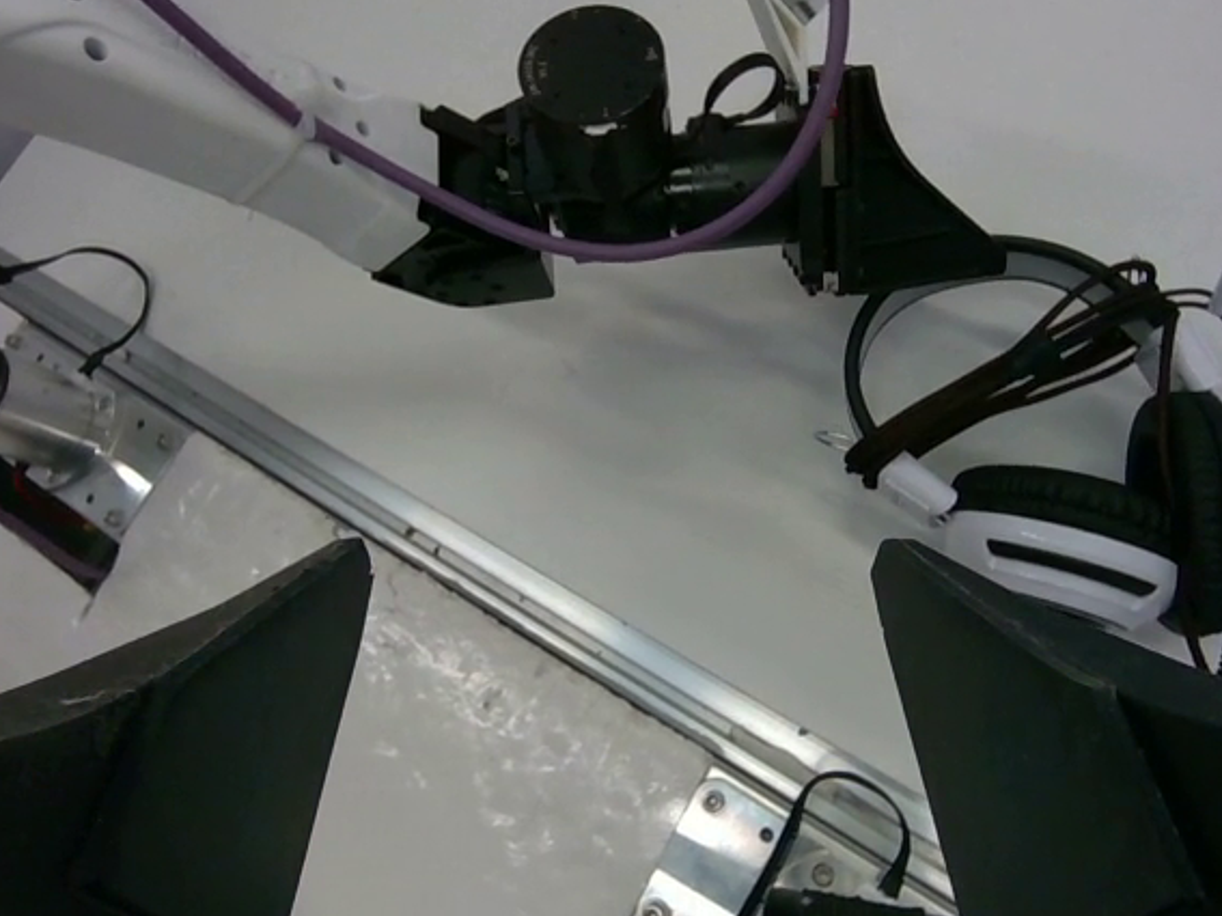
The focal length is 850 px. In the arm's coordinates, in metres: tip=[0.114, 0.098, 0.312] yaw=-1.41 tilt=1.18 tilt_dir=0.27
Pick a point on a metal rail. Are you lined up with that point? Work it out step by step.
Metal rail: pixel (576, 615)
Going straight down, the gripper lands at: (775, 651)
Gap right in the image ≈ -0.110 m
Gap up in the image ≈ 0.023 m
Image right, in the arm's axes = (cos(yaw), sin(yaw)) = (cos(-1.41), sin(-1.41)) = (0.160, -0.987)
Image up, in the arm's axes = (-sin(yaw), cos(yaw)) = (0.987, 0.160)
Move = gap right × image right + gap up × image up = -0.110 × (0.160, -0.987) + 0.023 × (0.987, 0.160) = (0.005, 0.112) m
Goal = tip + move = (0.114, 0.098) + (0.005, 0.112) = (0.119, 0.210) m
Distance to move = √(0.005² + 0.112²) = 0.112 m
Lined up (within 0.02 m)? 0.112 ≥ 0.02, so no
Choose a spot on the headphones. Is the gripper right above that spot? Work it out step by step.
Headphones: pixel (1104, 518)
Going straight down, the gripper lands at: (775, 651)
Gap right in the image ≈ 0.143 m
Gap up in the image ≈ 0.043 m
Image right, in the arm's axes = (cos(yaw), sin(yaw)) = (cos(-1.41), sin(-1.41)) = (0.160, -0.987)
Image up, in the arm's axes = (-sin(yaw), cos(yaw)) = (0.987, 0.160)
Move = gap right × image right + gap up × image up = 0.143 × (0.160, -0.987) + 0.043 × (0.987, 0.160) = (0.065, -0.134) m
Goal = tip + move = (0.114, 0.098) + (0.065, -0.134) = (0.179, -0.036) m
Distance to move = √(0.065² + (-0.134)²) = 0.149 m
Lined up (within 0.02 m)? 0.149 ≥ 0.02, so no
